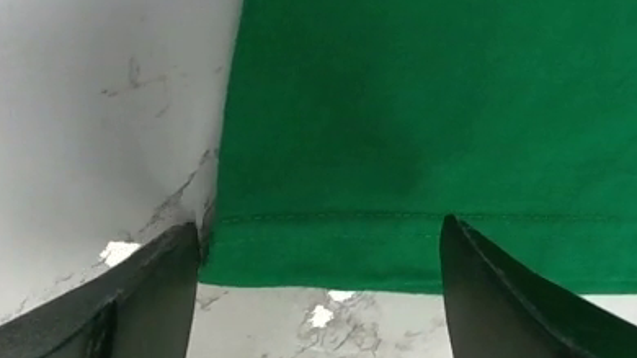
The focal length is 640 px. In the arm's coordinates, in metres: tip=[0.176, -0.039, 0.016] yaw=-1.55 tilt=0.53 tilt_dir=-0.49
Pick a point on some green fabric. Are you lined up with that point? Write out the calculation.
Green fabric: pixel (539, 17)
Going straight down, the gripper lands at: (305, 220)
Gap right in the picture ~ 0.053 m
Gap up in the picture ~ 0.048 m
Picture right, in the arm's axes = (cos(yaw), sin(yaw)) = (cos(-1.55), sin(-1.55)) = (0.021, -1.000)
Picture up, in the arm's axes = (-sin(yaw), cos(yaw)) = (1.000, 0.021)
Move = gap right * picture right + gap up * picture up = 0.053 * (0.021, -1.000) + 0.048 * (1.000, 0.021) = (0.049, -0.052) m
Goal = tip + move = (0.176, -0.039) + (0.049, -0.052) = (0.225, -0.091) m
Length of the move = sqrt(0.049**2 + (-0.052)**2) = 0.071 m
Lined up (within 0.02 m)? 0.071 >= 0.02, so no
